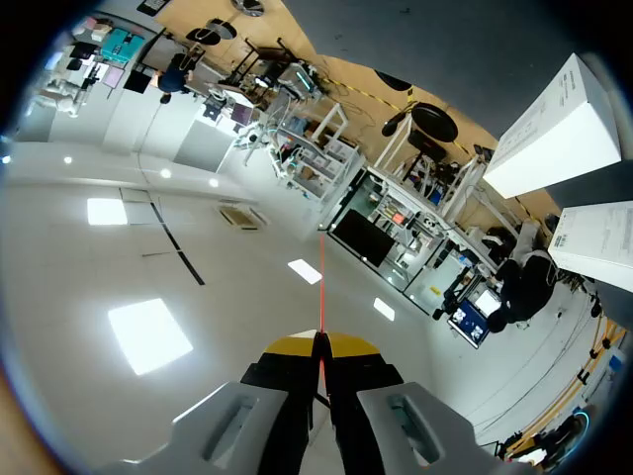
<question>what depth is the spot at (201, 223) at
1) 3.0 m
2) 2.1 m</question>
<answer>1</answer>
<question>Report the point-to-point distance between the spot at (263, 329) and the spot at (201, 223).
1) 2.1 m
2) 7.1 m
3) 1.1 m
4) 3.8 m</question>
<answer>1</answer>
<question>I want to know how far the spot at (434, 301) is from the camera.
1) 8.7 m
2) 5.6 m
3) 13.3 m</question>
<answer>2</answer>
